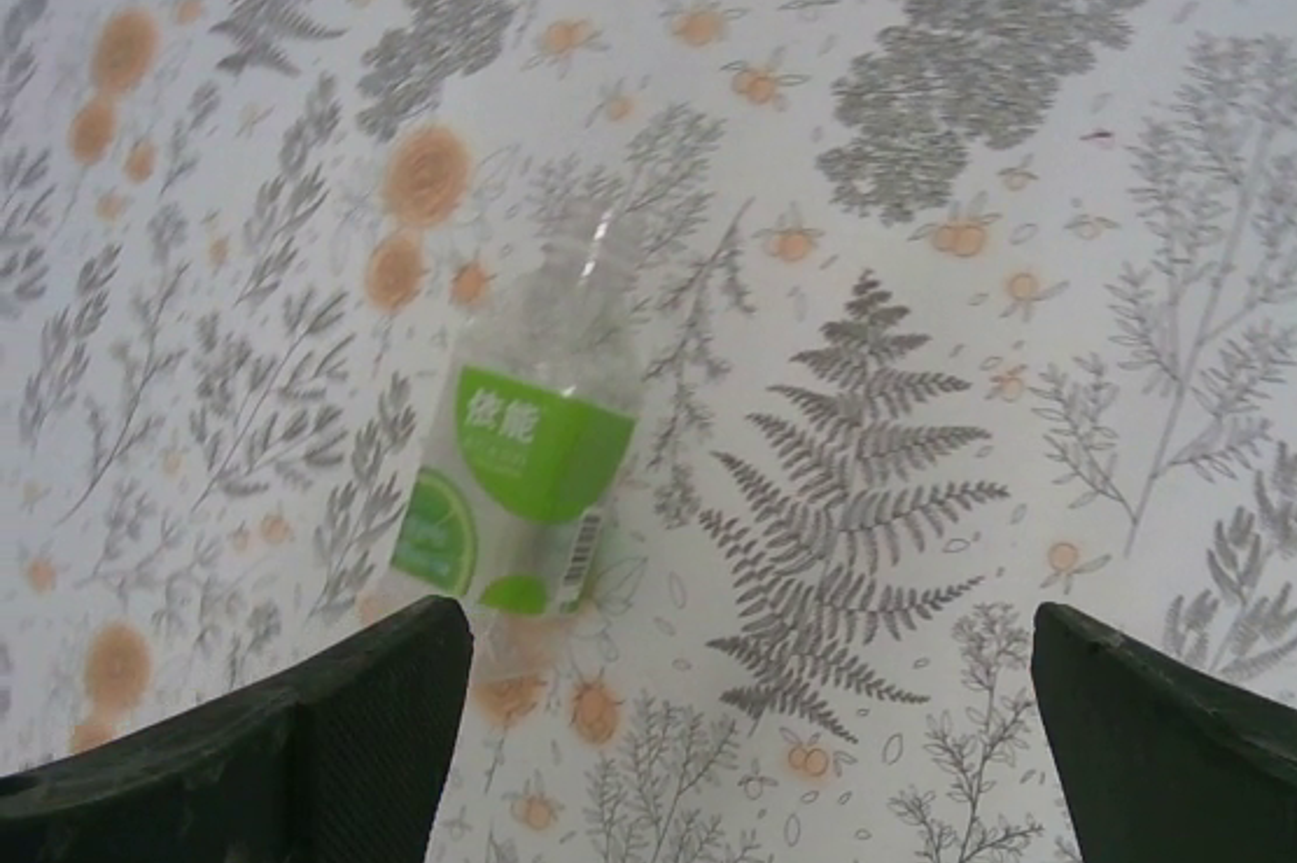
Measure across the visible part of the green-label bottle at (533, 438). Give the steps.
Actual size: about 6.3 cm
Edges: (437, 410), (621, 465)
Size in pixels = sqrt((621 - 437)^2 + (465 - 410)^2) = 192 px
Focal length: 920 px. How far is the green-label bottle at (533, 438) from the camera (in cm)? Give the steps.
Depth = focal length * actual size / size in pixels = 920 * 6.3 / 192 = 30.2 cm
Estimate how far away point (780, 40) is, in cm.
33.1
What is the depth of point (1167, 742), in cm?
9.8
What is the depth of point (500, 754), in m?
0.348
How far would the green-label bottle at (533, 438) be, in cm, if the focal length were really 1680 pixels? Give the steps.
Depth = focal length * actual size / size in pixels = 1680 * 6.3 / 192 = 55.1 cm
